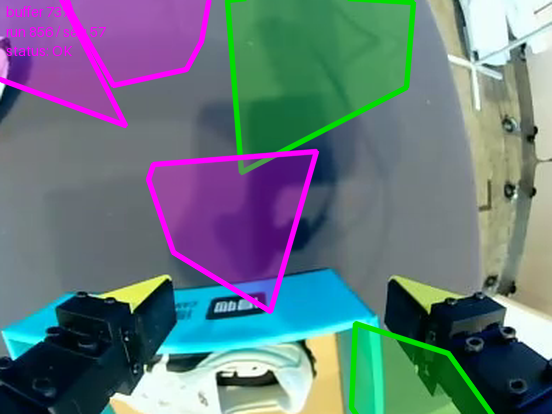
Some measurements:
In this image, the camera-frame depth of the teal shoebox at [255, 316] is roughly 24.8 cm.
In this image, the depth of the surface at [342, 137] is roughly 34.2 cm.
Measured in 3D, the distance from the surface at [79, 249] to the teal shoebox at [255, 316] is 25.6 cm.
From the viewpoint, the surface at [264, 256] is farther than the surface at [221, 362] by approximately 8.7 cm.
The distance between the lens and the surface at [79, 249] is 33.1 cm.
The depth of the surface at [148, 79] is 32.2 cm.
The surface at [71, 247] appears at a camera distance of 33.0 cm.
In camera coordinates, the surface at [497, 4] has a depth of 89.2 cm.
